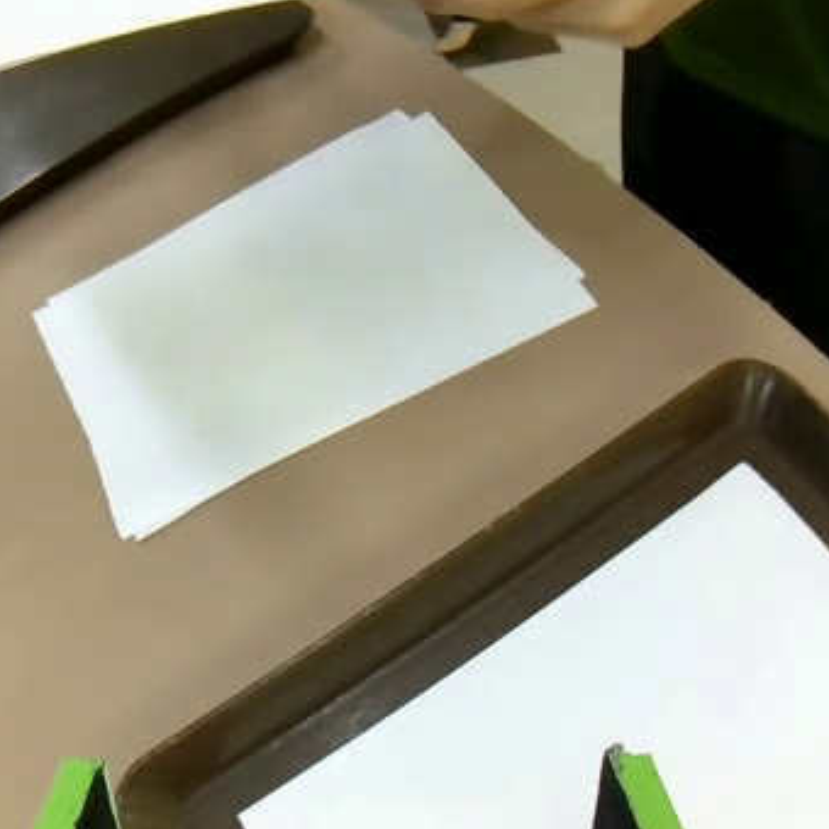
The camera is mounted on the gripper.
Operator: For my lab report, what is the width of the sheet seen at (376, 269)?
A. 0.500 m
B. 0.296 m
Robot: B
